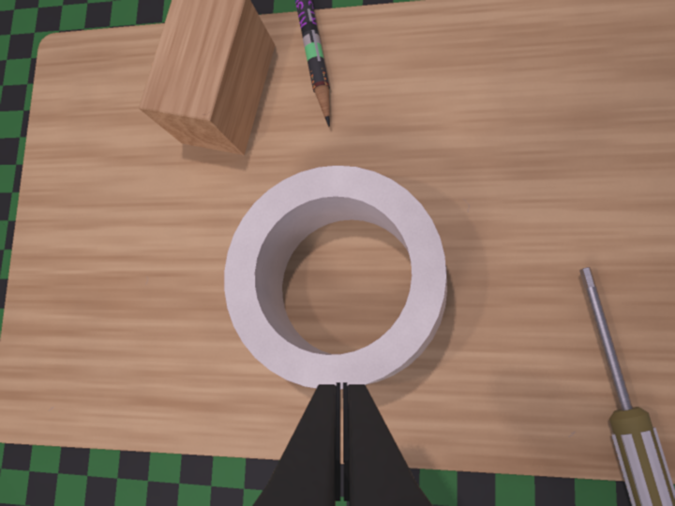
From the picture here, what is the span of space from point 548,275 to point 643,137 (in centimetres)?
8.9

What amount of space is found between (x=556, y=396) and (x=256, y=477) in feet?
0.53

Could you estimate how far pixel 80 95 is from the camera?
38.3 cm

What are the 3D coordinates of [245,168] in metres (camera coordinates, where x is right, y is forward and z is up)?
(-0.055, 0.351, 0.050)

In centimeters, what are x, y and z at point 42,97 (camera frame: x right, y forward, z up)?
(-19.4, 38.8, 10.2)

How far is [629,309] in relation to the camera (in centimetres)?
29.6

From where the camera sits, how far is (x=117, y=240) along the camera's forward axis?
35.8cm

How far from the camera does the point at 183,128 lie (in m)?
0.33

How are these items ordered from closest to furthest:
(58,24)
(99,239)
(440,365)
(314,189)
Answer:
(314,189) → (440,365) → (99,239) → (58,24)

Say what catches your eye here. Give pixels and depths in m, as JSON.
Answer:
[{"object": "block", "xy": [209, 73], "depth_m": 0.306}, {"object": "pen", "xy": [314, 54], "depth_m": 0.345}, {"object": "screwdriver", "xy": [631, 424], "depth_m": 0.271}]

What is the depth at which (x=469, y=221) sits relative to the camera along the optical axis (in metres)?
0.32

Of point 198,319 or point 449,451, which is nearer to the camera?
point 449,451

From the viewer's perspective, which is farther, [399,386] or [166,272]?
[166,272]

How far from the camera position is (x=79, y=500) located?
0.34 m

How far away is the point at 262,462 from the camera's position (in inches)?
12.58

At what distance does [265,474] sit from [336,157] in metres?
0.18

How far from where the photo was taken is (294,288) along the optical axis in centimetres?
33.1

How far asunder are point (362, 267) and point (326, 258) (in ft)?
0.07
